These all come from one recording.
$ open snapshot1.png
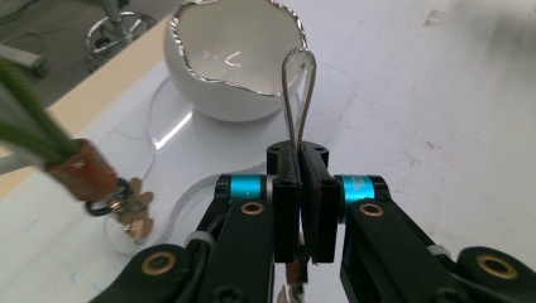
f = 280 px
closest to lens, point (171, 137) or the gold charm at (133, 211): The gold charm at (133, 211)
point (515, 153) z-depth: 11.6in
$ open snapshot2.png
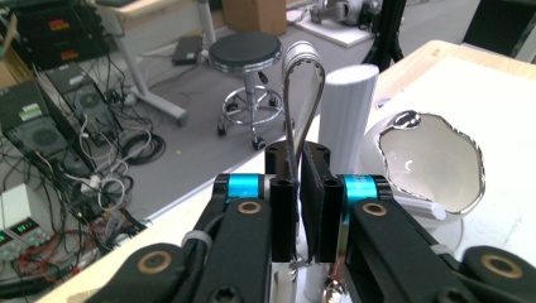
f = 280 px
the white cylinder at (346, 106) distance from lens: 4.2in
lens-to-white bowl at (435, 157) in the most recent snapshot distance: 13.2in
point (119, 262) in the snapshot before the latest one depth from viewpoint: 9.3in
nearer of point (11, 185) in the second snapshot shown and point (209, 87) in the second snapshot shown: Point (11, 185) in the second snapshot shown
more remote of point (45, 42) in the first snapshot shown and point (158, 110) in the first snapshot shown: Point (45, 42) in the first snapshot shown
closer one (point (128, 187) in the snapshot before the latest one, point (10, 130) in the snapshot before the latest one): Point (10, 130) in the snapshot before the latest one
